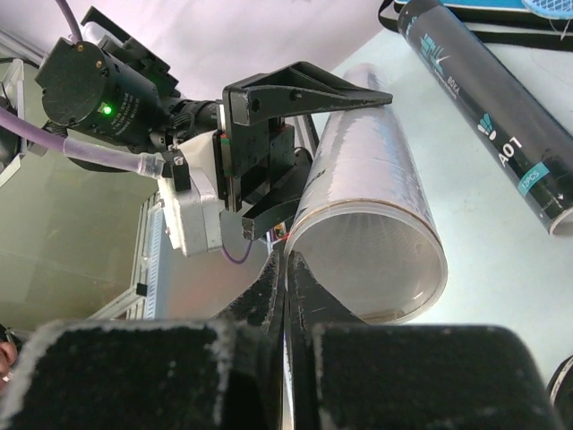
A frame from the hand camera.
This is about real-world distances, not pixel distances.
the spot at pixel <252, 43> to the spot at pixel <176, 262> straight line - 49.1 cm
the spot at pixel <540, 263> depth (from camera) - 33.4 cm
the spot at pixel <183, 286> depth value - 73.3 cm
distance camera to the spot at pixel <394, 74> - 56.6 cm
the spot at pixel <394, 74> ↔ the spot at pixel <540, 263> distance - 36.8 cm
